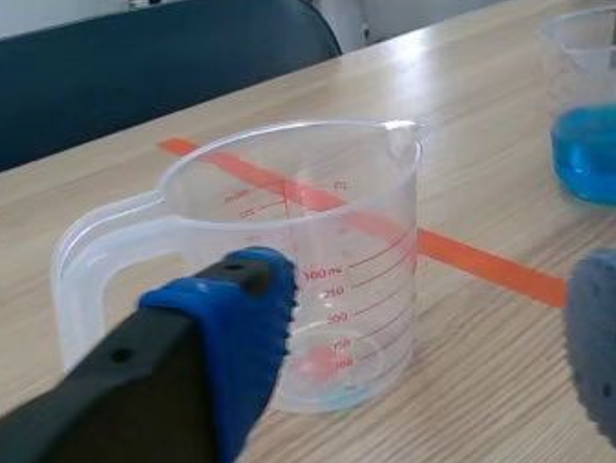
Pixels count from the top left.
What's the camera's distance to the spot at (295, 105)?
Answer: About 62.0cm
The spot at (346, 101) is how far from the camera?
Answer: About 60.5cm
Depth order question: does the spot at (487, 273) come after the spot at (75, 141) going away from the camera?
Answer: No
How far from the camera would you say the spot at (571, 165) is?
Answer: About 37.0cm
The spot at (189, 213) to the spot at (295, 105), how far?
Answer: About 38.3cm
